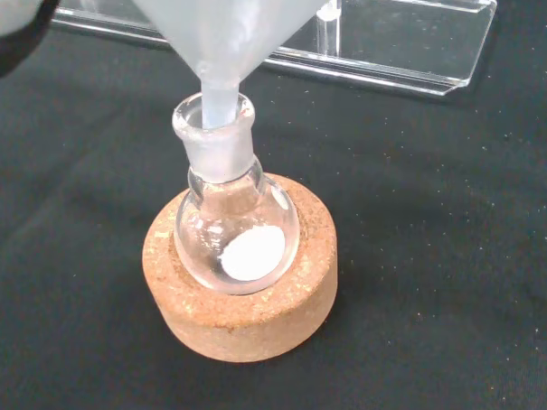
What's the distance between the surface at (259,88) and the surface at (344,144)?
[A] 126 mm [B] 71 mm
B

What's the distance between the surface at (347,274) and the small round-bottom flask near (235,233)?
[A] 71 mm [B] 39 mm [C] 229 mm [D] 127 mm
A

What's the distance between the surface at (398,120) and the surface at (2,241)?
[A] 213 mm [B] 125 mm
A

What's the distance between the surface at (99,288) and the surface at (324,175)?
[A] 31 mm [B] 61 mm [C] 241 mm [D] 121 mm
D

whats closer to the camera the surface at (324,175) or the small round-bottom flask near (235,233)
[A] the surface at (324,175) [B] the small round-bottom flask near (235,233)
B

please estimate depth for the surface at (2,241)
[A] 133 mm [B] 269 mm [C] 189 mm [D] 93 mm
B

